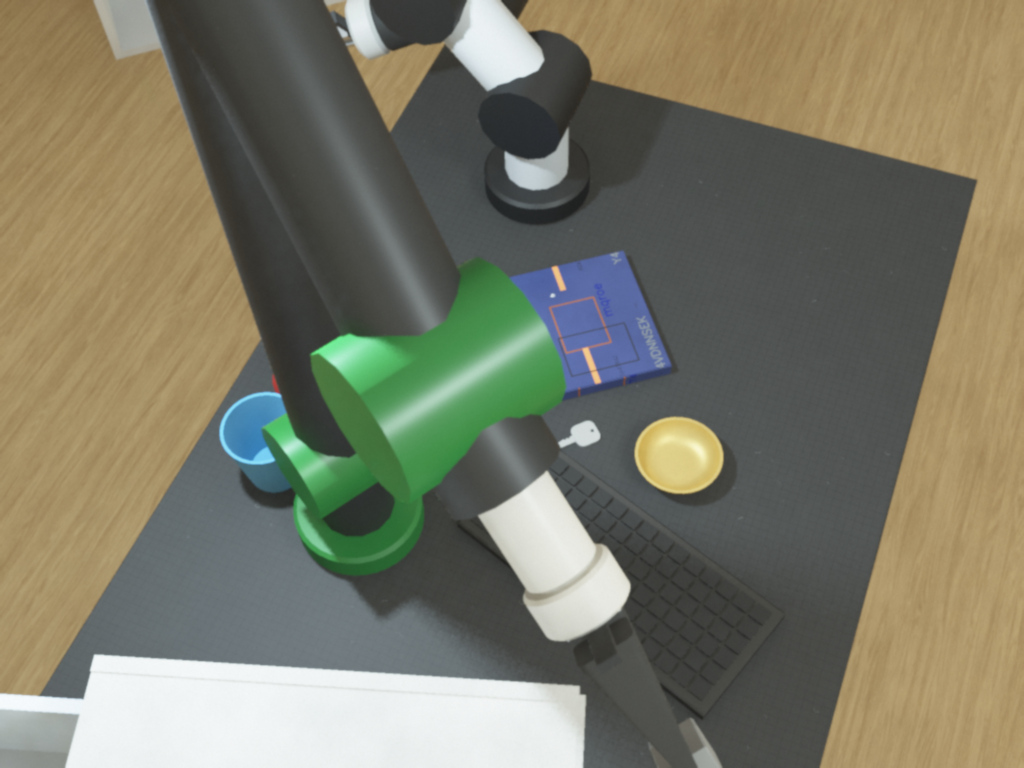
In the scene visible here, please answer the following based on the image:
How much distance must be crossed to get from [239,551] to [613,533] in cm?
37.1

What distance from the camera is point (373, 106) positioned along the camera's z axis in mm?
656

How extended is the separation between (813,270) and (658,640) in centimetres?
49.0

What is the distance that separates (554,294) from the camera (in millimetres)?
1380

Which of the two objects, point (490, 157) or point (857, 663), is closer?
point (490, 157)

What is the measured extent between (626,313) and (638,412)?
119 mm

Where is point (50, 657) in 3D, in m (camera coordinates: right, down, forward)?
(-0.737, 0.437, 1.986)

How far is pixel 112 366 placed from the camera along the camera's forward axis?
229.3cm

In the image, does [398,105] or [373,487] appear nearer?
[373,487]

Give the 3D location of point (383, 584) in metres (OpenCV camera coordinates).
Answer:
(-0.125, 0.195, 1.211)

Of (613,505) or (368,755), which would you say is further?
(613,505)

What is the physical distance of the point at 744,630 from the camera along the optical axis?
3.797ft

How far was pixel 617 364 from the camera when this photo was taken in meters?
1.326

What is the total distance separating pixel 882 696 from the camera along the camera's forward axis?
1.914 meters

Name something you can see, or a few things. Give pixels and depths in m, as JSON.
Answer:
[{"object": "key", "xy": [582, 435], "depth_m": 1.294}]

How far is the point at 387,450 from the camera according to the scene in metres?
0.645

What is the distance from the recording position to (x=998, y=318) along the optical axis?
229.7 cm

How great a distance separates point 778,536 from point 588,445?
0.697 ft
